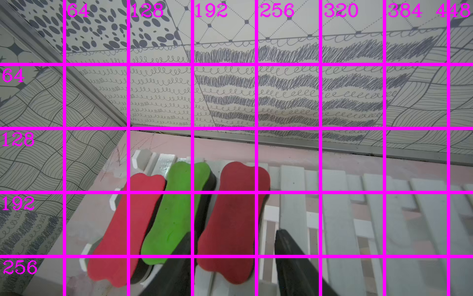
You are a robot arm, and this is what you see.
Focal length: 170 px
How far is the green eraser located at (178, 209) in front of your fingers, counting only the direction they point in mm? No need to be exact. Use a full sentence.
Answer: The approach depth from the fingertips to the green eraser located at (178, 209) is about 25 mm.
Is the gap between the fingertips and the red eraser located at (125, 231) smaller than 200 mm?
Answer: Yes.
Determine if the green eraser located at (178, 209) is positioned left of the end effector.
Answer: Yes.
